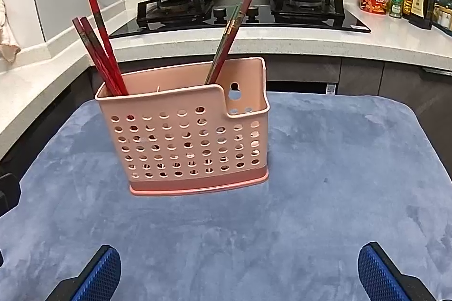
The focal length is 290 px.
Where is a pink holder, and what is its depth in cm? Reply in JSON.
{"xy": [183, 135], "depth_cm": 31.6}
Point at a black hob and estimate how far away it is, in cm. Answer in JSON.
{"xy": [194, 11], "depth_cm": 85.2}
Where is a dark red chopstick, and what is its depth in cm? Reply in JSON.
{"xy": [94, 0], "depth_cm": 25.2}
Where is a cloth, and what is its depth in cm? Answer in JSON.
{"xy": [4, 39], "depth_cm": 59.5}
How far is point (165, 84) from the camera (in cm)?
33.5
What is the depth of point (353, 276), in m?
0.28
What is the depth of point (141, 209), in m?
0.36
